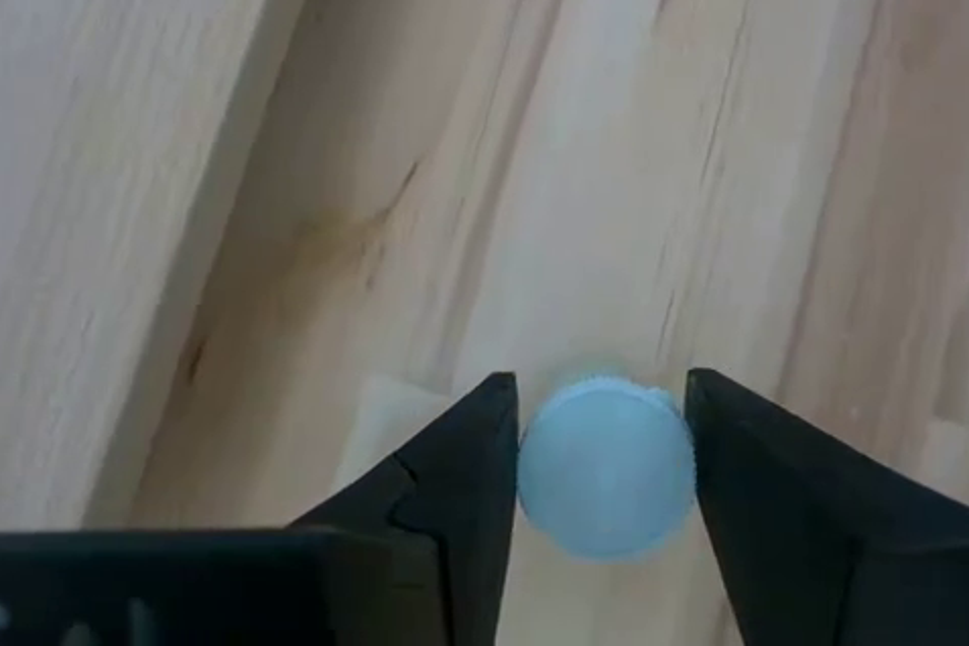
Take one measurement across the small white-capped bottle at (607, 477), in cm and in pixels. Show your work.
Physical span ≈ 2.6 cm
Endpoints: (607, 374), (607, 561)
Span in pixels = 561 - 374 = 187 px
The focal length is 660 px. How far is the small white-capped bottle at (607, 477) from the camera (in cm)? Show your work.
Distance from the camera = focal length * physical span / span in pixels = 660 * 2.6 / 187 = 9.2 cm
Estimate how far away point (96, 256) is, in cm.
12.0
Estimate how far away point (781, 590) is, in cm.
7.3
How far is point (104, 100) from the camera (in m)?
0.124
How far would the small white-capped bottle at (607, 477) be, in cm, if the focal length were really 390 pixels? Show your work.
Distance from the camera = focal length * physical span / span in pixels = 390 * 2.6 / 187 = 5.4 cm
